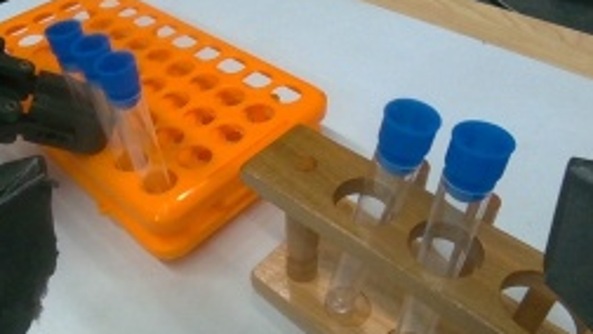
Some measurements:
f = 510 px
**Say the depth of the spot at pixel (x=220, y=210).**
I'd say 25.9 cm.

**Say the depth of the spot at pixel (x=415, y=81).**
I'd say 37.4 cm.

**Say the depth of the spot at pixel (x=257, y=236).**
I'd say 27.5 cm.

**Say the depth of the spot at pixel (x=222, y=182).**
I'd say 24.2 cm.

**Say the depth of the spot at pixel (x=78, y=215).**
I'd say 28.5 cm.

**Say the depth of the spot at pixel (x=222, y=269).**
I'd say 26.0 cm.

